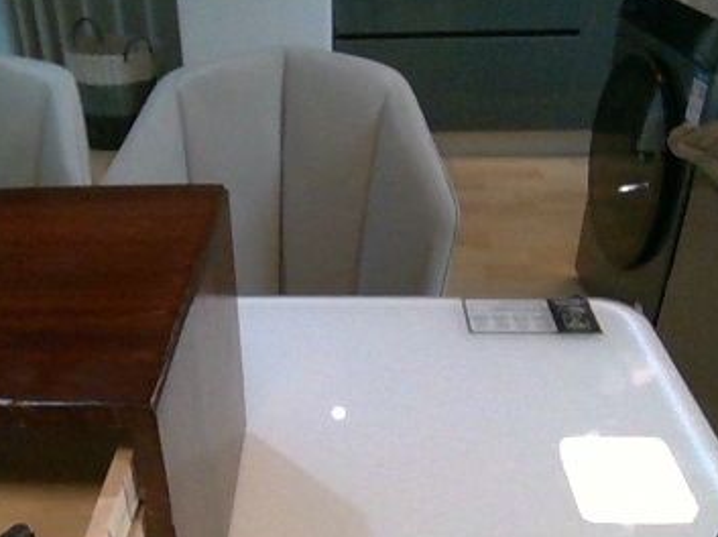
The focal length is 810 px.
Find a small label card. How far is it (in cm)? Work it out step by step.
Position in the image: (558, 316)
Endpoints: (466, 315), (592, 315)
Size in pixels = 592 - 466 = 126 px
Actual size ≈ 13.2 cm
Distance = focal length * actual size / size in pixels = 810 * 13.2 / 126 = 84.9 cm
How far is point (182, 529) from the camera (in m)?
0.401
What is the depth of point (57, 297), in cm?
42.7
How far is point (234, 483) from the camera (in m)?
0.620
